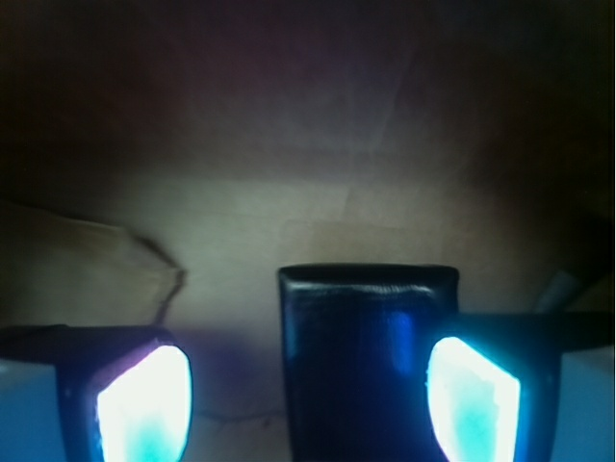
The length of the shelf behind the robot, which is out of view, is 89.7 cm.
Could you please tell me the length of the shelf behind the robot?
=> 89.7 cm
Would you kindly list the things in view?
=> A glossy black box-like object, two brightly lit gripper fingers and a brownish, cardboard-like surface.
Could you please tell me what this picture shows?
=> It shows a dim view of a glossy black object, with the gripper's brightly lit fingers at the lower left and right, against a brownish, cardboard-like surface.
Distance between the spot at (442, 252) and the glossy black box seen at (361, 361) please
I need it in centimetres.
=> Approximately 3.9 cm
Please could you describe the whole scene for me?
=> The scene is dark, with a brownish, cardboard-like surface fading into shadow towards the top. A shiny black, box-like object is at the lower middle, between two gripper fingers that glow bright cyan and white. At the left there is a tan piece with a dark, uneven edge.
